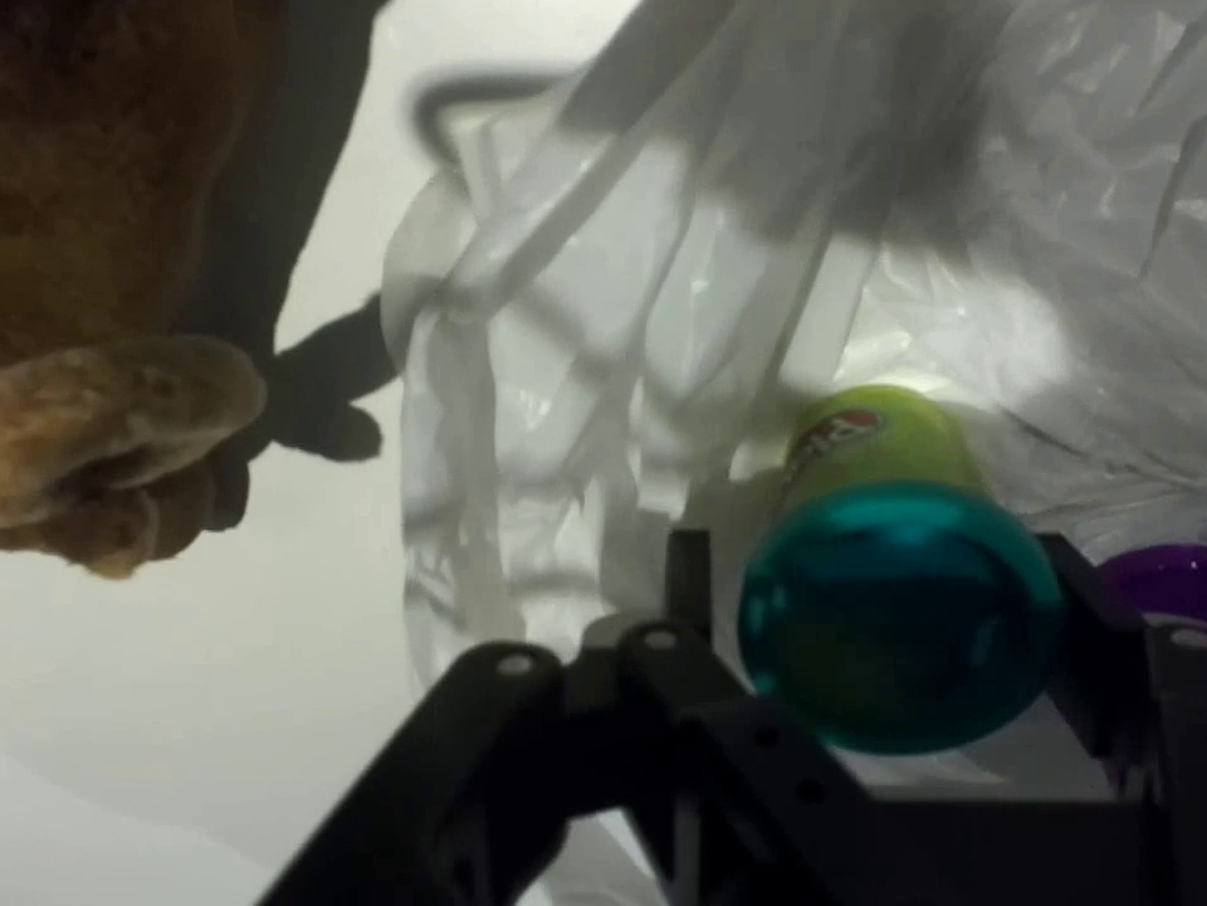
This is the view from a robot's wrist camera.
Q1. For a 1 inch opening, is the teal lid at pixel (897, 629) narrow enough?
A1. No.

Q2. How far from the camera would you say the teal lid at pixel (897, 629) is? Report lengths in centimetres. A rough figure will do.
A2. About 14 centimetres.

